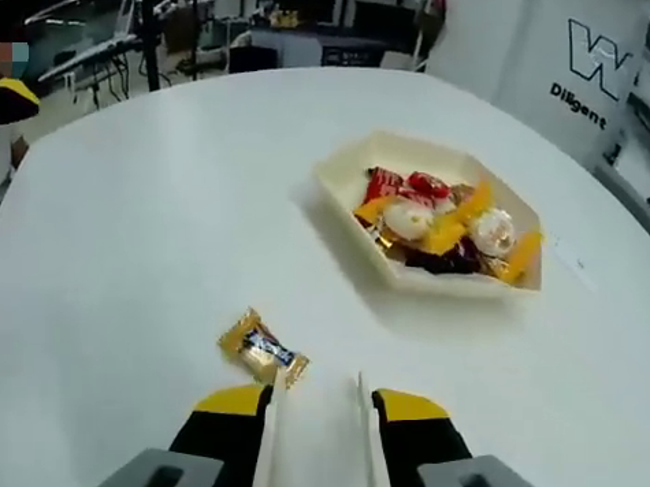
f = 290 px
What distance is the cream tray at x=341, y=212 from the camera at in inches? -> 7.9 in
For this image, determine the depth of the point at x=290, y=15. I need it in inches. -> 76.6 in
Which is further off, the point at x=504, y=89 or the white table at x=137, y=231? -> the point at x=504, y=89
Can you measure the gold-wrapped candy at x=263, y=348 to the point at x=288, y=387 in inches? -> 1.0 in
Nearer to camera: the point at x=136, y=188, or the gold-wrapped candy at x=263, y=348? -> the gold-wrapped candy at x=263, y=348
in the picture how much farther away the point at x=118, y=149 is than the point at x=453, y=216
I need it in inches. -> 3.4 in
